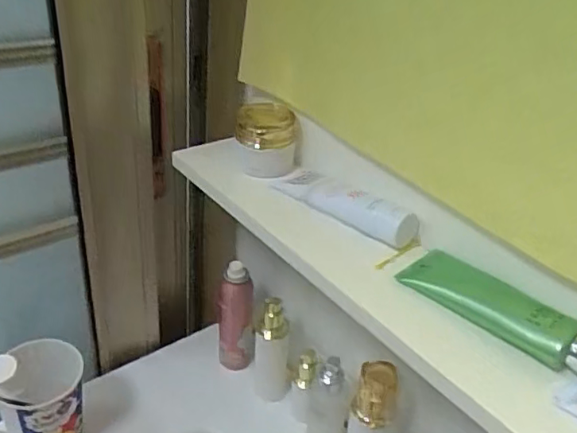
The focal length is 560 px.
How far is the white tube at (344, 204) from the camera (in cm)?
52.0
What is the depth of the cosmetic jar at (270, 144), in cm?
58.8
